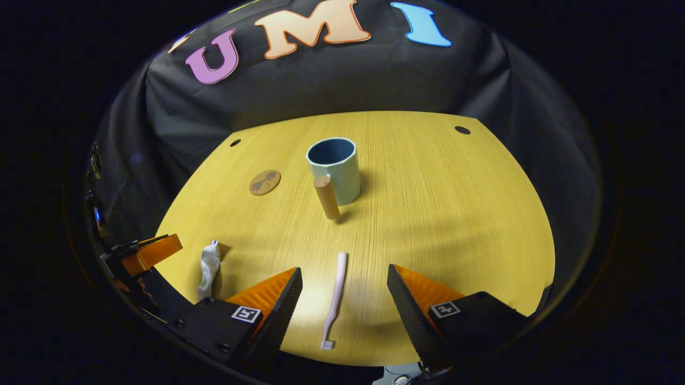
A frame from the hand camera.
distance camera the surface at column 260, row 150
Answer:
475mm
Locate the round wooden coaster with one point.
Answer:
column 265, row 183
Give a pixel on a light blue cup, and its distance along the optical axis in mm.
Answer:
column 335, row 169, 230mm
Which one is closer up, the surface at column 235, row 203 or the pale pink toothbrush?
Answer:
the pale pink toothbrush
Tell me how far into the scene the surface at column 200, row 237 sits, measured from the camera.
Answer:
289mm
